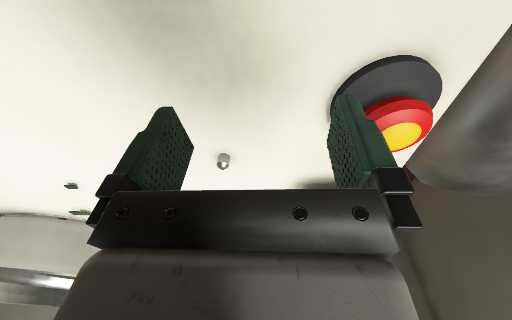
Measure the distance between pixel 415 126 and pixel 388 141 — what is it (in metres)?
0.027

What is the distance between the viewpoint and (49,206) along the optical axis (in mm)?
602

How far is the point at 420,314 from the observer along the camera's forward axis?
1.437m

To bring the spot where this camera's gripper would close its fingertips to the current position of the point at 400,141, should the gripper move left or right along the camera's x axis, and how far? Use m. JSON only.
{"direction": "right", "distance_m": 0.158}

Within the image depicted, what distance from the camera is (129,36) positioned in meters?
0.213

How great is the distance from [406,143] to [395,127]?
0.097 feet

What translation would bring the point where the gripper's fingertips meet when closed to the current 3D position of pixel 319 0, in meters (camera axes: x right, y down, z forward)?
(0.058, -0.121, 0.050)

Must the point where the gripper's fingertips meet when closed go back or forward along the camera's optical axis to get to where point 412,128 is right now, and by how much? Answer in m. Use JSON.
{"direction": "forward", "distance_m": 0.075}

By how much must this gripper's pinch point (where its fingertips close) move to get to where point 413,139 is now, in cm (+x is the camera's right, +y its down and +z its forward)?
(17.0, 0.1, 8.6)

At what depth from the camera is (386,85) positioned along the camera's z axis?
212 mm

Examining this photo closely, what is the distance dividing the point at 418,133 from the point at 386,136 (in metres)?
0.032

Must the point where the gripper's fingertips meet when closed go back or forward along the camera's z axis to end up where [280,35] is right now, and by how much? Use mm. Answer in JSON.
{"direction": "forward", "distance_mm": 74}

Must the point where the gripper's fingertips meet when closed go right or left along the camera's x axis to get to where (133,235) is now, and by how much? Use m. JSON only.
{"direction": "left", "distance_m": 0.038}

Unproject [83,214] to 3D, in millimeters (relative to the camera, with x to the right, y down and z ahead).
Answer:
(-530, 167, 614)

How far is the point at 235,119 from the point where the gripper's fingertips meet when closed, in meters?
0.172

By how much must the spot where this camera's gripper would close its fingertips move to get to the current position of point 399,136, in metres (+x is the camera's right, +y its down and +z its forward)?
(0.153, -0.002, 0.083)

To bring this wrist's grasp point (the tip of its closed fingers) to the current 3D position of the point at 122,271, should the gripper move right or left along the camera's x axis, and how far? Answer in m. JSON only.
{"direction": "left", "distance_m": 0.037}

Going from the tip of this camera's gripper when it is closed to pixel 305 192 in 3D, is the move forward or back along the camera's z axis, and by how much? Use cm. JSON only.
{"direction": "back", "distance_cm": 6.3}

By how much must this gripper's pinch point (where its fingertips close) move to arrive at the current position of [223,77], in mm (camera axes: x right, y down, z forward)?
(-39, -78, 114)

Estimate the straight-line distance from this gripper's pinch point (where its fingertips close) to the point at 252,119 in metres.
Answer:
0.167
